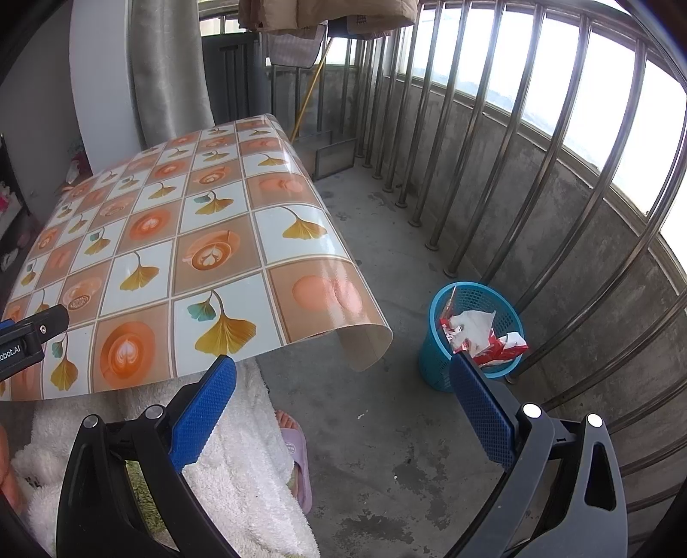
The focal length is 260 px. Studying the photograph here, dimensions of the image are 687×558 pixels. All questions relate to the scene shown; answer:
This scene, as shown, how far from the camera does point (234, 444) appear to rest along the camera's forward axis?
0.228 meters

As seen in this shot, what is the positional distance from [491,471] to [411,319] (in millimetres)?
522

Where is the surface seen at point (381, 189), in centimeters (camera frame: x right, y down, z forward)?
(20.2, -47.5, 128.2)

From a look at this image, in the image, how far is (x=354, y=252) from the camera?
963 millimetres

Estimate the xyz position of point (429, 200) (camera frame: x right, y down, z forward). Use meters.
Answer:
(0.392, -0.366, 1.091)

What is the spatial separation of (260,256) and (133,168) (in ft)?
1.610

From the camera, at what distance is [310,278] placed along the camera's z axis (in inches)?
8.95

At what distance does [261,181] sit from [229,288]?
0.193m

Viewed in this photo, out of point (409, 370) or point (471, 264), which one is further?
point (471, 264)

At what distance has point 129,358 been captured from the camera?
0.539ft

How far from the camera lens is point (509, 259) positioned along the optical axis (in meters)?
0.766

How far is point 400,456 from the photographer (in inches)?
20.52

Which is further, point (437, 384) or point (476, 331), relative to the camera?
point (437, 384)

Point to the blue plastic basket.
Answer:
(434, 356)

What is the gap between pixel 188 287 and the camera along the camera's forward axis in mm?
220

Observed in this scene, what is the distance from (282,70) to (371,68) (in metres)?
0.527

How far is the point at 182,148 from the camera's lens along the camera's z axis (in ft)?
1.555
